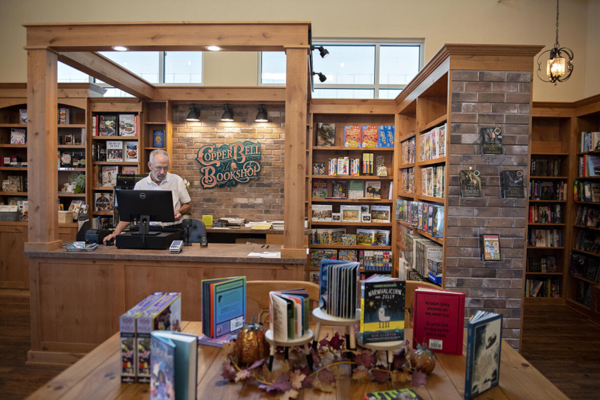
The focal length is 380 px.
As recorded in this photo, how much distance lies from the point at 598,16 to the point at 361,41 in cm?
348

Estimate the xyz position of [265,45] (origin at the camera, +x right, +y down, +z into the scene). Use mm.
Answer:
(-283, -1271, 3148)

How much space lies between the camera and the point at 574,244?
17.2ft

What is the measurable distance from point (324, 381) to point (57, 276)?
9.62 feet

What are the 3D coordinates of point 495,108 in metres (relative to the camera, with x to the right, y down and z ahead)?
(1.55, -0.72, 3.03)

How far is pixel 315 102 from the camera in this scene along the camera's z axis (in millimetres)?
5590

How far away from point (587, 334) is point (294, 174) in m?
3.85

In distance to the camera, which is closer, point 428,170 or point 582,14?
point 428,170

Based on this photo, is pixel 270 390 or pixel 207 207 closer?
pixel 270 390

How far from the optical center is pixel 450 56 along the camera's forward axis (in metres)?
3.04

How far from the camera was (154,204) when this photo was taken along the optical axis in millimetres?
3299

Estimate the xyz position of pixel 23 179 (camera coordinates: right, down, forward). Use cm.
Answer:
(-431, -31, 597)

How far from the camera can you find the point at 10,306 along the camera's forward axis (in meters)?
4.87

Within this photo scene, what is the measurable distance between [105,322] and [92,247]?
0.66m

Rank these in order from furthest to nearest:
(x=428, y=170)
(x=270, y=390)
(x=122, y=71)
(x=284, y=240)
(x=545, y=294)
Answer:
(x=545, y=294) → (x=122, y=71) → (x=428, y=170) → (x=284, y=240) → (x=270, y=390)

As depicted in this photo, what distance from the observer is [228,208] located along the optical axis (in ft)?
19.9

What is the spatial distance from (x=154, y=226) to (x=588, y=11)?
7062 mm

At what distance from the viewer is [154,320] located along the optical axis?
1362 millimetres

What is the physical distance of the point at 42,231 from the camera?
131 inches

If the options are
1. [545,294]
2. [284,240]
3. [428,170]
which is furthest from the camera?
[545,294]

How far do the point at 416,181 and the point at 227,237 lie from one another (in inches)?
113

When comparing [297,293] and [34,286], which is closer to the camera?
[297,293]

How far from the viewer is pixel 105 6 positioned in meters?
6.36
